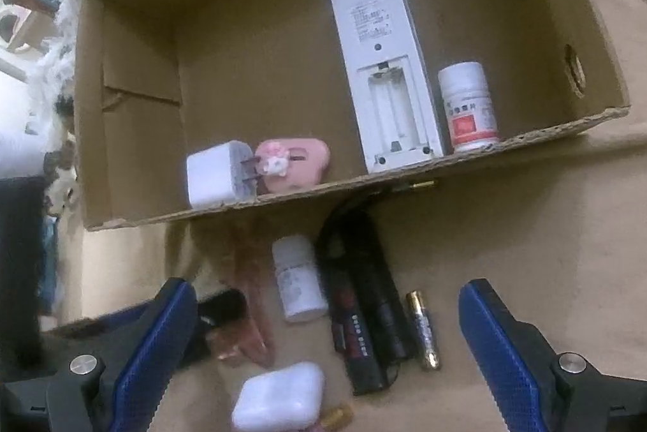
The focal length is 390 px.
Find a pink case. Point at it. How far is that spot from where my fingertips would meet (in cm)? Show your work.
Where the fingertips would meet: pixel (334, 287), depth ≈ 12.9 cm
Pink case: pixel (299, 163), depth ≈ 24.6 cm
Forward = object depth − fingertip depth = 24.6 − 12.9 = 11.7 cm
Right of the fingertips ≈ -2.1 cm
Down from the fingertips ≈ -4.7 cm
Straight-line distance = √(forward² + right² + down²) = √(11.7² + (-2.1)² + (-4.7)²) = 12.8 cm
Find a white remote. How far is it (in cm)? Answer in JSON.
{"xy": [385, 70], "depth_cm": 21.7}
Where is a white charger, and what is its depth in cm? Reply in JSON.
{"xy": [219, 175], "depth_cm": 25.5}
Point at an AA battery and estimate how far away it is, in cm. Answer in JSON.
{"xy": [424, 328], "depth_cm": 18.5}
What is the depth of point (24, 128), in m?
2.084
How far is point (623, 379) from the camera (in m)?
0.062
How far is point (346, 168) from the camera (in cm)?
23.9
